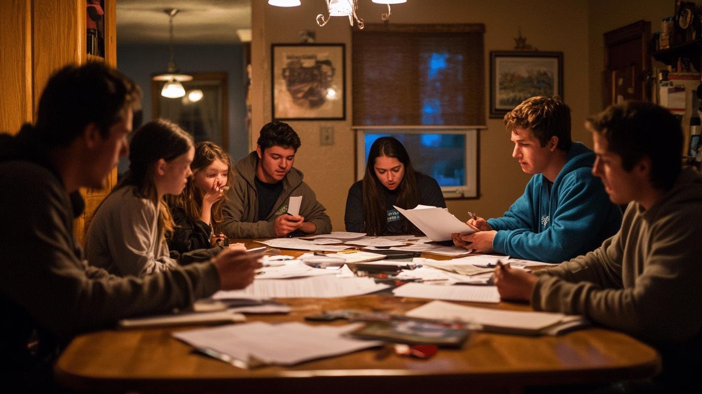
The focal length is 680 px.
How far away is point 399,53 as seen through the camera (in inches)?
203

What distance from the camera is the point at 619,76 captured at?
4782 mm

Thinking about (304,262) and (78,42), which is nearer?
(304,262)

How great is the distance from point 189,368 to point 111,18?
112 inches

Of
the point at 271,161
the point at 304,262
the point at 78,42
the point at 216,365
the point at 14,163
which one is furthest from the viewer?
the point at 271,161

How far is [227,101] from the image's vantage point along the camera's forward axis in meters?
9.77

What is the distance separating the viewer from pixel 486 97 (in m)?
5.20

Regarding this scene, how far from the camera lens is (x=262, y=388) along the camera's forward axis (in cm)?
106

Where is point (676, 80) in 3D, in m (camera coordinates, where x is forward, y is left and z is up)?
(3.89, -1.87, 0.67)

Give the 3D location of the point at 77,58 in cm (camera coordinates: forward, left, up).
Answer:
(287, 115, 58)

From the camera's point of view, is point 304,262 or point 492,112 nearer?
point 304,262

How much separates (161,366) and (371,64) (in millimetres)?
4282

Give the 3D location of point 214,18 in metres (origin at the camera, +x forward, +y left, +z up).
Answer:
(7.42, 1.49, 1.95)

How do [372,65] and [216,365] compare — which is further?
[372,65]

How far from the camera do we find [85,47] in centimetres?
302

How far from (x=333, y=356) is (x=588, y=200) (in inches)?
57.7

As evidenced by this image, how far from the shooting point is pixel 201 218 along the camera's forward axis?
2985 mm

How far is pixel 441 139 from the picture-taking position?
5.27 metres

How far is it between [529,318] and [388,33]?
4024 millimetres

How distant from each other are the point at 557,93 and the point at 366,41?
1.53 meters

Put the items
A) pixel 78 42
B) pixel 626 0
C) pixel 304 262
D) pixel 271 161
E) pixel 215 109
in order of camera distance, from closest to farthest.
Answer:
1. pixel 304 262
2. pixel 78 42
3. pixel 271 161
4. pixel 626 0
5. pixel 215 109

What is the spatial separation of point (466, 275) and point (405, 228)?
147 cm

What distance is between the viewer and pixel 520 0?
5.20 m
